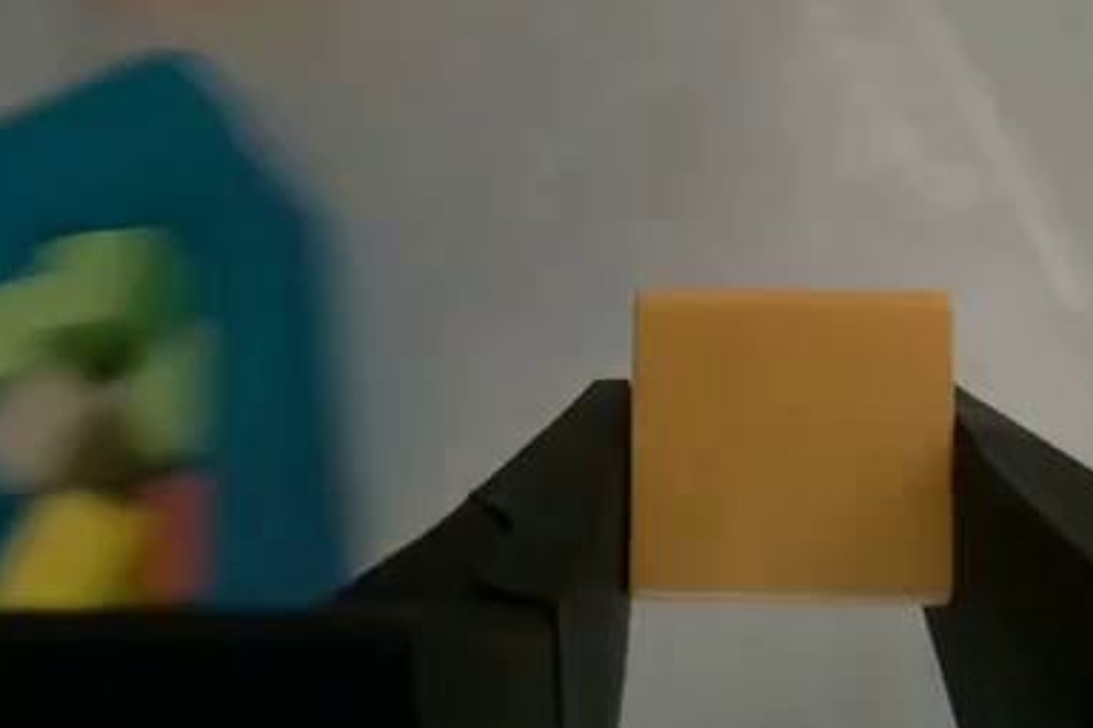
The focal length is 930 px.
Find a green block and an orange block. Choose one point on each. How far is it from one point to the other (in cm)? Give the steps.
Green block: at (169, 381), depth ≈ 23.6 cm
Orange block: at (791, 438), depth ≈ 8.6 cm
Difference in the image plane ≈ 14.0 cm
Depth difference = 23.6 − 8.6 = 15.0 cm
Total distance = √(difference in the image plane² + depth difference²) = √(14.0² + 15.0²) = 20.5 cm
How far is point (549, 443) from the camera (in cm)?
8.5
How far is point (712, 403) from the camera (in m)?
0.09
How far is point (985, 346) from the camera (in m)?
0.22
